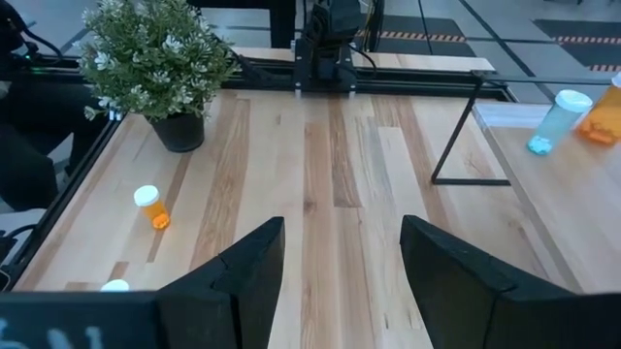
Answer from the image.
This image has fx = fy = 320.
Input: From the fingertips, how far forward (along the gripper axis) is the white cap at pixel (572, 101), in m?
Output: 0.189 metres forward.
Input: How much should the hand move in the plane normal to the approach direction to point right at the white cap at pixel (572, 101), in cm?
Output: The alignment correction needed for the white cap at pixel (572, 101) in the gripper's frame is 22.0 centimetres right and 2.1 centimetres up.
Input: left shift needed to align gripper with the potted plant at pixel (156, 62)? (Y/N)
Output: Y
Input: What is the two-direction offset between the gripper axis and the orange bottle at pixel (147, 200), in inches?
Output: Move the gripper 8.1 inches left and 3.9 inches down.
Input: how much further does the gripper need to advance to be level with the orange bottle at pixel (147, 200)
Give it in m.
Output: Looks like 0.236 metres.
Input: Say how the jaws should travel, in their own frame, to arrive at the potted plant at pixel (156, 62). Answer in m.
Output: In the gripper's frame, the offset from the fingertips to the potted plant at pixel (156, 62) is 0.195 metres left, 0.053 metres up and 0.294 metres forward.
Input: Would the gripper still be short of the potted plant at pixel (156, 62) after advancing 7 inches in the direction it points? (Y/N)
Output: Y
